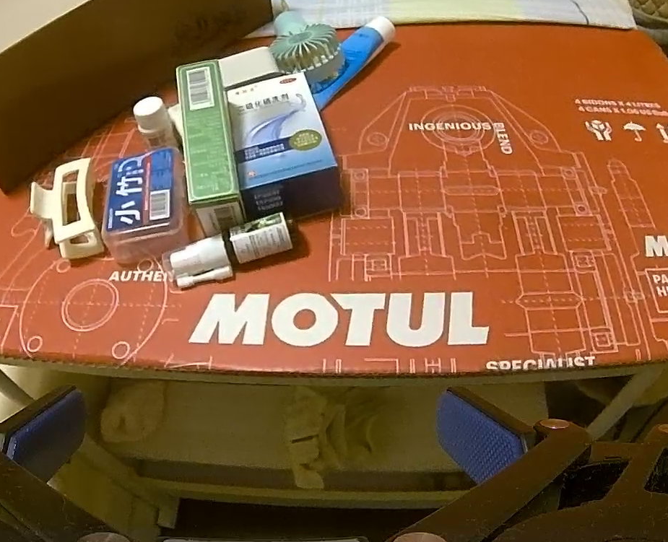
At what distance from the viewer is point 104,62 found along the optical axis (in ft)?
1.375

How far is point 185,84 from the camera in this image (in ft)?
1.129

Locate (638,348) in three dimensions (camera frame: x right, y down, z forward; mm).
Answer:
(187, 47, 290)

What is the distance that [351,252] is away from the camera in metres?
0.348

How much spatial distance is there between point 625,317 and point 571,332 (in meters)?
0.041

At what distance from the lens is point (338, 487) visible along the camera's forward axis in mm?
629

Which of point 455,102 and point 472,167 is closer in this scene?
point 472,167

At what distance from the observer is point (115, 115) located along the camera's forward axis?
461mm

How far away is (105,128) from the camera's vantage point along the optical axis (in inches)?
17.86

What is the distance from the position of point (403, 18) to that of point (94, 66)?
0.313 m

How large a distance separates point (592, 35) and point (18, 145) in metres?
0.580

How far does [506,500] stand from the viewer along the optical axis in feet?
0.229

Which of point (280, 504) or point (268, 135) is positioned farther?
point (280, 504)

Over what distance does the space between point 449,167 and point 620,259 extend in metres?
0.141

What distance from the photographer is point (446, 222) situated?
1.174 ft

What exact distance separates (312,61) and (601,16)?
0.358 m

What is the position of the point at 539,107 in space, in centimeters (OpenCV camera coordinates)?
(17.9, -13.7, 42.6)

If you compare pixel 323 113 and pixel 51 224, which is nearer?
pixel 51 224

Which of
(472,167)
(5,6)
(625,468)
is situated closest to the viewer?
(625,468)

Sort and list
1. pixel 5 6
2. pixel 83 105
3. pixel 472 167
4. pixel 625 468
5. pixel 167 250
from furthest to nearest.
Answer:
pixel 5 6 → pixel 83 105 → pixel 472 167 → pixel 167 250 → pixel 625 468

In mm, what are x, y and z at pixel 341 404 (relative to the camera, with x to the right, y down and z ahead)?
(12, 163, 650)

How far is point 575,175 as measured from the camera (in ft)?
1.238

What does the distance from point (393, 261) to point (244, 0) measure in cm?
33.7
